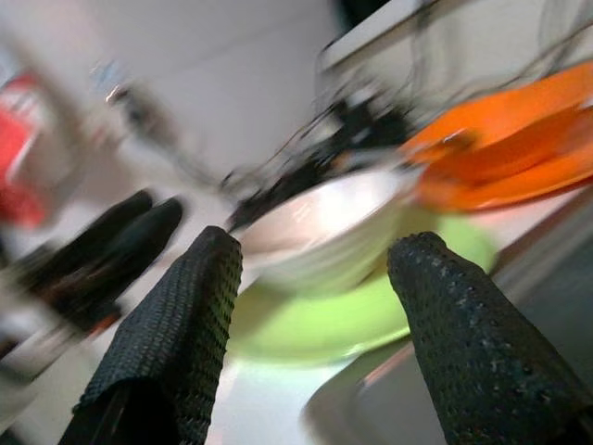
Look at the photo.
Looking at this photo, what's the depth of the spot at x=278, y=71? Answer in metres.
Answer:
It's about 0.839 metres away.
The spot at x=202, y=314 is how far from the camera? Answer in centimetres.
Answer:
I'd say 6.7 centimetres.
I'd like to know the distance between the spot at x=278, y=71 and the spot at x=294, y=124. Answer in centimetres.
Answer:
Somewhere around 12.3 centimetres.
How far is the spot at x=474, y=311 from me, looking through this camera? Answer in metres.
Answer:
Roughly 0.065 metres.
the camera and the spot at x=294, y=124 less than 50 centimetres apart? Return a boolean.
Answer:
False
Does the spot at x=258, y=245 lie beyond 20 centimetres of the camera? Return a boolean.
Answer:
True
